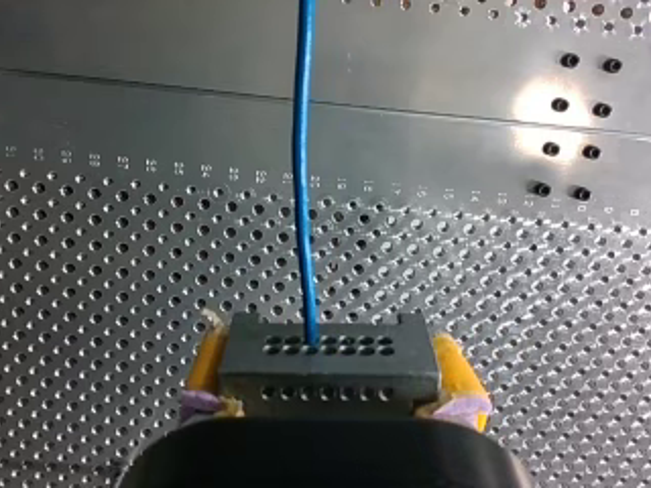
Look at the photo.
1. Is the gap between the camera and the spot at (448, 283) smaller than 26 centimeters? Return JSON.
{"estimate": false}
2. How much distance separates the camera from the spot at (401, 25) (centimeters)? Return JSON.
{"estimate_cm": 42.2}
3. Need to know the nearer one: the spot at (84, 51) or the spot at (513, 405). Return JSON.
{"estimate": "spot at (84, 51)"}
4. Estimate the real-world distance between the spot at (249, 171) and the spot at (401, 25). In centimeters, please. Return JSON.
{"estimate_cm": 14.6}
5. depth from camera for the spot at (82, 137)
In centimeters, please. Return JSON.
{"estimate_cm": 43.9}
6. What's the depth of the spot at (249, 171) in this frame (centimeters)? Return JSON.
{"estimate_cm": 44.8}
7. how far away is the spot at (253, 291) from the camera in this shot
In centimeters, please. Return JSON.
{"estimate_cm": 47.4}
